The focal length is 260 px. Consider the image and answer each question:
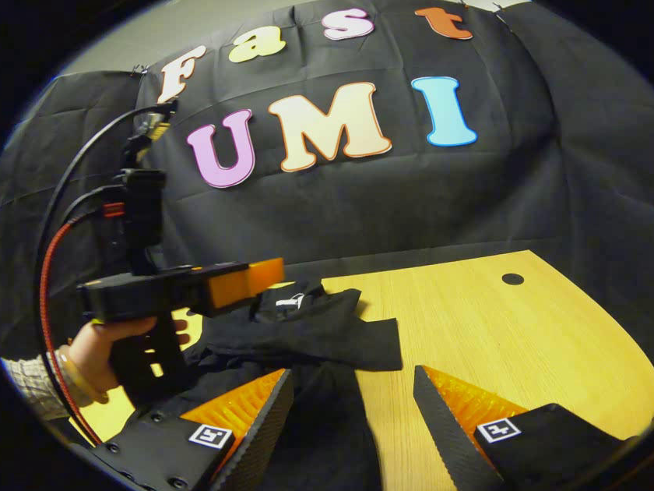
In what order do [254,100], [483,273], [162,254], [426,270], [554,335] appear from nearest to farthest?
[554,335], [483,273], [426,270], [254,100], [162,254]

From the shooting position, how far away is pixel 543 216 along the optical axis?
687 mm

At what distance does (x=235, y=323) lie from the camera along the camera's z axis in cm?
43.5

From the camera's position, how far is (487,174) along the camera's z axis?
2.300 ft

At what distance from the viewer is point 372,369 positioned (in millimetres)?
301

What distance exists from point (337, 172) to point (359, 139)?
143 mm

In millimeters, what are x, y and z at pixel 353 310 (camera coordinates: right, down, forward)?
(46, 126, 428)

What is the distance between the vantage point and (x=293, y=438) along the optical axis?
20.5cm

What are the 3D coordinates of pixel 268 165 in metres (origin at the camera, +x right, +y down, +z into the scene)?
(-0.200, -0.312, 0.823)

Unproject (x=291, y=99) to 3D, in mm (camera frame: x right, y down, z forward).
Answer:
(-128, -570, 741)

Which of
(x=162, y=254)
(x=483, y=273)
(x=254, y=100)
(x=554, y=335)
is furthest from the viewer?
(x=162, y=254)

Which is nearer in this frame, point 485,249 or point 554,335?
point 554,335

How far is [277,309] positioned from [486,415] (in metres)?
0.492

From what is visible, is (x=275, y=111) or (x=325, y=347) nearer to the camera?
(x=325, y=347)

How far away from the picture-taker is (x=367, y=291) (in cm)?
54.0

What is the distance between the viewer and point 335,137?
76.1 centimetres

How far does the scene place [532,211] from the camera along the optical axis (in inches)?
27.38

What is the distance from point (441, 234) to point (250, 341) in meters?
0.703

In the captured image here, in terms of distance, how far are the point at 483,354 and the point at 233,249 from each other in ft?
2.899

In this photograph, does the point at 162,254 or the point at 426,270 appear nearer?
the point at 426,270

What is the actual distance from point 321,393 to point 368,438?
0.311 feet

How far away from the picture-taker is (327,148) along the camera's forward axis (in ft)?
2.545

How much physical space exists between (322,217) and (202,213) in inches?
18.74
